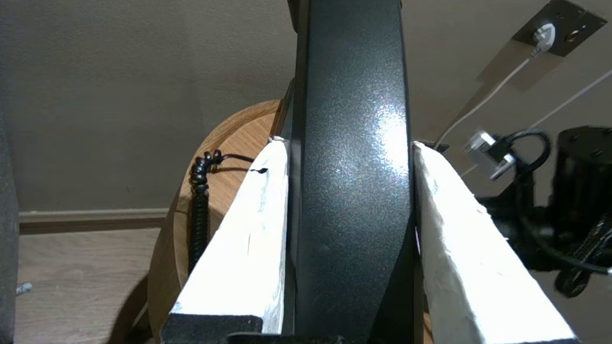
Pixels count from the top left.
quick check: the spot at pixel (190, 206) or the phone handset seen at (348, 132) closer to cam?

The phone handset seen at (348, 132)

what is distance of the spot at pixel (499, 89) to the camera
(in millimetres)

822 mm

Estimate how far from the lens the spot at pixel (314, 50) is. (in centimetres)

11 cm

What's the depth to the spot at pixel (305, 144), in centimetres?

10 cm

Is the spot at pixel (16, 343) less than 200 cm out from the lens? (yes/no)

Yes

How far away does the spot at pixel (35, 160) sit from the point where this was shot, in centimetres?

65 cm

